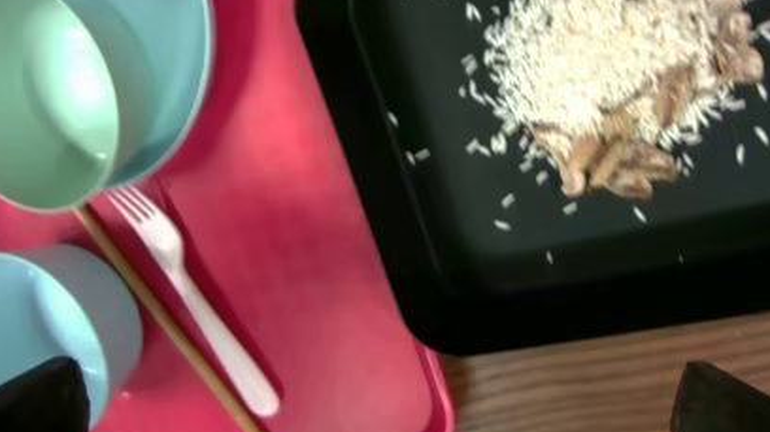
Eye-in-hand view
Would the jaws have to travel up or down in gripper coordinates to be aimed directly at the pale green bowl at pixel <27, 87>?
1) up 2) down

2) down

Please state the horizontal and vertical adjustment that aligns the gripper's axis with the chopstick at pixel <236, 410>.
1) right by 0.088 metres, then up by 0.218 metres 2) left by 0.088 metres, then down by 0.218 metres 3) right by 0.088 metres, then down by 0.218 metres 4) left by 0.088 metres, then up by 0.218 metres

2) left by 0.088 metres, then down by 0.218 metres

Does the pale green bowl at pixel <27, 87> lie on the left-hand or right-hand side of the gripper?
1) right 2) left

2) left

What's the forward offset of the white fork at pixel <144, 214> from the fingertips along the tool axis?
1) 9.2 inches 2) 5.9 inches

1) 9.2 inches

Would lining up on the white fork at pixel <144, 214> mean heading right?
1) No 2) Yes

1) No

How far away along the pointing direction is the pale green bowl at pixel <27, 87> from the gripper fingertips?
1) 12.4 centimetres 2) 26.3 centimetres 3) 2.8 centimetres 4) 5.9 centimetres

2) 26.3 centimetres

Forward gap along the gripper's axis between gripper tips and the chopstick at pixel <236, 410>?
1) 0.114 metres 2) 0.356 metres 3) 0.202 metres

3) 0.202 metres

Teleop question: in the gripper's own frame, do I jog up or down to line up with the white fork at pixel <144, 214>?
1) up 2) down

2) down

